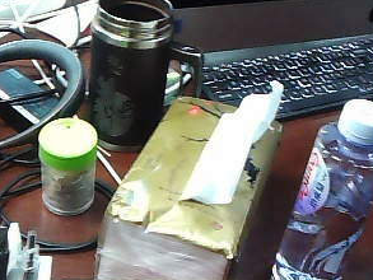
Pick the nearer of point (x=223, y=135) and point (x=269, y=128). Tell me briefly.
Point (x=223, y=135), I think.
Pick the nearer of point (x=94, y=204) and point (x=317, y=274). Tell me briefly.
Point (x=317, y=274), I think.
Pick the nearer of point (x=284, y=105) and point (x=173, y=103). Tell me briefly.
Point (x=173, y=103), I think.
Estimate the camera's range to point (x=154, y=11). Answer in a sentence.
I'd estimate 22.5 inches.
Estimate the real-world distance between point (x=223, y=135) and point (x=173, y=103). Answer in a sentence.
It's about 3.9 inches.
